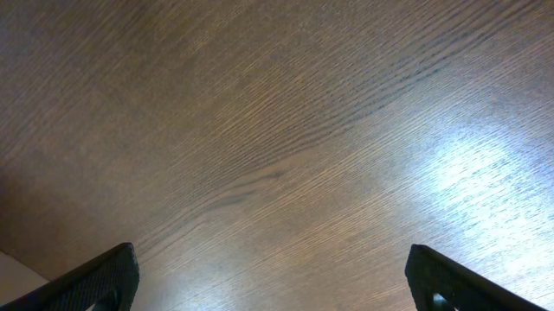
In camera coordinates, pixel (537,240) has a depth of 0.275 metres.
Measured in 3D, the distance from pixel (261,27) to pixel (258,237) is 0.206 metres.
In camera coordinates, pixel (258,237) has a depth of 0.301 metres.
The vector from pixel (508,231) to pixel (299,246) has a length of 0.207 metres.
